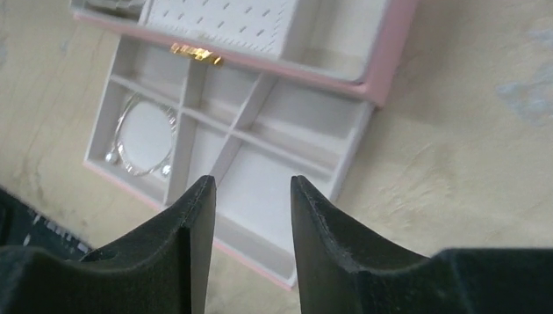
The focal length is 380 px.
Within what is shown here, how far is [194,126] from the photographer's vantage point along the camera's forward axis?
31.4 centimetres

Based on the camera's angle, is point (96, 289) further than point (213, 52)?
No

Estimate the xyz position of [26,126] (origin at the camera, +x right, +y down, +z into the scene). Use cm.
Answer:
(-28.2, -3.4, 41.2)

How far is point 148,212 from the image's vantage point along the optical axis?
0.346 m

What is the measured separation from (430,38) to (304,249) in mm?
207

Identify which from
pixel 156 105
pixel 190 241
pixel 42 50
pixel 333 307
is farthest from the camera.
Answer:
pixel 42 50

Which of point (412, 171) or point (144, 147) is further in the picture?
point (144, 147)

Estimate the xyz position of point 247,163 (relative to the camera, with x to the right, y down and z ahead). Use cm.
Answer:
(-2.3, 0.5, 30.1)

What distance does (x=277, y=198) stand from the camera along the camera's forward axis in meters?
0.292

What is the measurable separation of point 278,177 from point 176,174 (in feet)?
0.279

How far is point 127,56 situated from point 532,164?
0.316 m

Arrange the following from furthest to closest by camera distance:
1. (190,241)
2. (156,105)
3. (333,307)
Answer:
(156,105) → (190,241) → (333,307)

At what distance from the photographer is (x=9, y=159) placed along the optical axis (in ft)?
1.391

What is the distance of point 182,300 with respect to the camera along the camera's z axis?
0.080 meters

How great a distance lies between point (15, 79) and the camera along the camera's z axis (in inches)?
16.51

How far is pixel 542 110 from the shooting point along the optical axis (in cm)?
23.4

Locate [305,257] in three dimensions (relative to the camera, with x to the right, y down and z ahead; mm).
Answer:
(7, 27, 103)

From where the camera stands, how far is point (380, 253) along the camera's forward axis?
0.076m

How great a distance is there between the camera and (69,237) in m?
0.384

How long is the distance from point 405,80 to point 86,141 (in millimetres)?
305

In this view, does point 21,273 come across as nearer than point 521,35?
Yes

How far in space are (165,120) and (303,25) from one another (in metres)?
0.161

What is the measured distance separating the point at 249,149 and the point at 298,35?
0.104 metres
